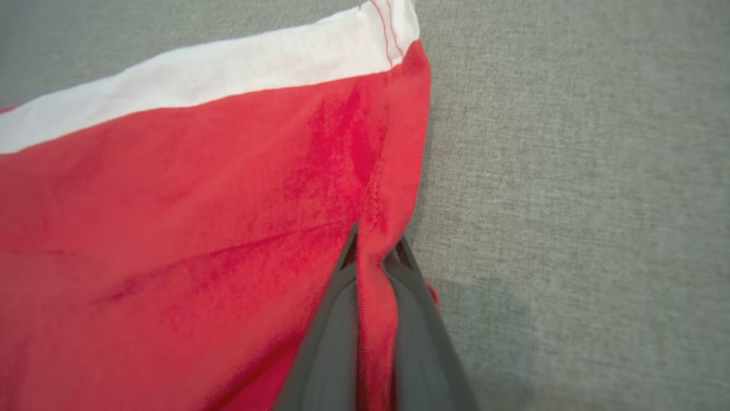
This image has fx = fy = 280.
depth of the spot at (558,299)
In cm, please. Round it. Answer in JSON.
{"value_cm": 9}
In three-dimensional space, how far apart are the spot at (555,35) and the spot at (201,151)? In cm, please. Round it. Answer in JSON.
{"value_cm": 16}
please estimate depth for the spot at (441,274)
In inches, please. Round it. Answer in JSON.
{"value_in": 4}
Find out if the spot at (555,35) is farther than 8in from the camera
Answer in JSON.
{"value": false}
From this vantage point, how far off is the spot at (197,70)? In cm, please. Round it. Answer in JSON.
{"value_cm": 12}
